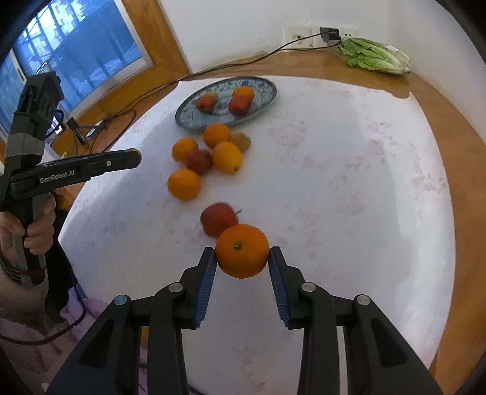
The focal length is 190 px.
| the orange at pixel 242,251 - width (cm) | 3.3 |
| foreground pick, the blue floral plate at pixel 189,117 vs the red fruit at pixel 218,217 | red fruit |
| the orange at pixel 242,251 z-depth (cm) | 10.9 |
